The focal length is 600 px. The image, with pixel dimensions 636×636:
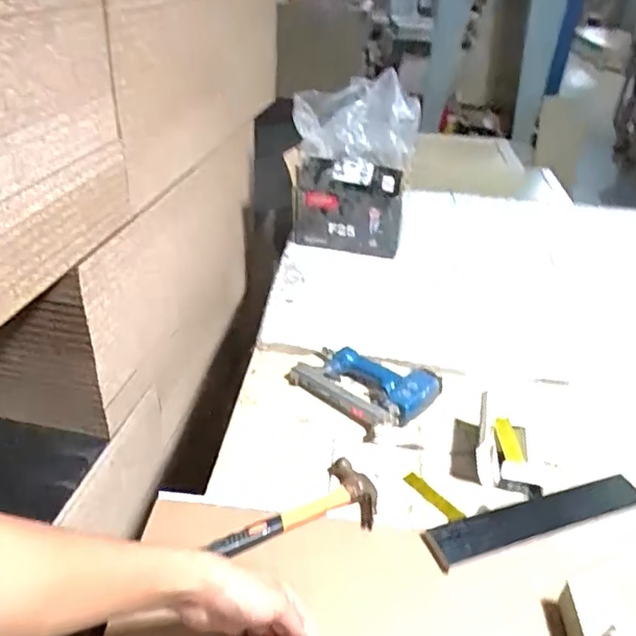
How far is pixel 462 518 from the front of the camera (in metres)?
0.709

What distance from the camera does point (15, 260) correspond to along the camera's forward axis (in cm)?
65.5

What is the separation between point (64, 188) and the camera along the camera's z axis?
2.354 ft

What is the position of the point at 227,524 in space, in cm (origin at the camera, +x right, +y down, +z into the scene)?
(-10.8, 24.7, 71.4)

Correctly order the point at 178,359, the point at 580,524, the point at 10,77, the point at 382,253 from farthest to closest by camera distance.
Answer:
the point at 382,253
the point at 178,359
the point at 580,524
the point at 10,77

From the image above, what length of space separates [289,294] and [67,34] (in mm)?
606

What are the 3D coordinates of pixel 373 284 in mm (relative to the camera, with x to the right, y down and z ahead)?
(115, -70, 1236)

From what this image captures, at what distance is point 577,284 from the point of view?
1.137 metres

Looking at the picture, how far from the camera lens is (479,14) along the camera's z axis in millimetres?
2574

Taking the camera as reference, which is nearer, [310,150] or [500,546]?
[500,546]

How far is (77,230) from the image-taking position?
0.755m

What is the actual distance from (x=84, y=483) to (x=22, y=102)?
1.742 ft

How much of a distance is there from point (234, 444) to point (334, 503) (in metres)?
0.176

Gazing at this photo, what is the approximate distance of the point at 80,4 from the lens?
638 millimetres

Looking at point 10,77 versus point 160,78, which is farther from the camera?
point 160,78

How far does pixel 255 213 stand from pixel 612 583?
1.146 m

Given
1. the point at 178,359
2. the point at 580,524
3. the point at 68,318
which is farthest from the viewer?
the point at 178,359

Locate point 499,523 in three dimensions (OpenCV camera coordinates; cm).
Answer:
(21.4, 24.3, 70.4)

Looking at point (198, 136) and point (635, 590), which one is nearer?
point (635, 590)

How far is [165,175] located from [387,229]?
0.438 meters

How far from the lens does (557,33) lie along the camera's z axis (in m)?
2.213

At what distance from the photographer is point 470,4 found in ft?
8.168

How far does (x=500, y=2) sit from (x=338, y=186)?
188.8cm
